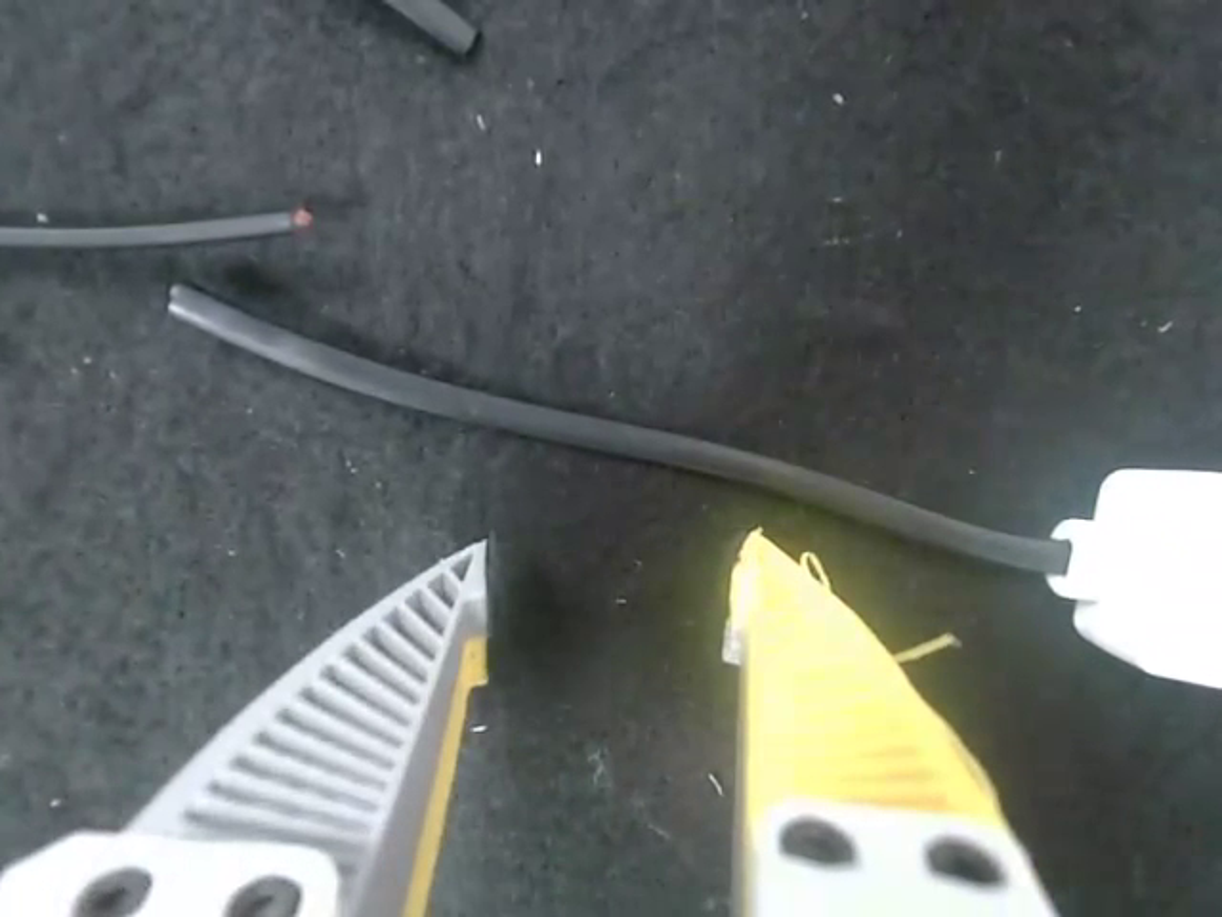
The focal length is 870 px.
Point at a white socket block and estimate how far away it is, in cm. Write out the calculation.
Location: (1158, 591)
Edges: (1134, 469), (1134, 665)
Size in the image = 665 - 469 = 196 px
Actual size ≈ 2.9 cm
Depth = focal length × actual size / size in the image = 870 × 2.9 / 196 = 12.9 cm
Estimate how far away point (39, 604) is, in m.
0.129
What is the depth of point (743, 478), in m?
0.133
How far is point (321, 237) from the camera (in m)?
0.125
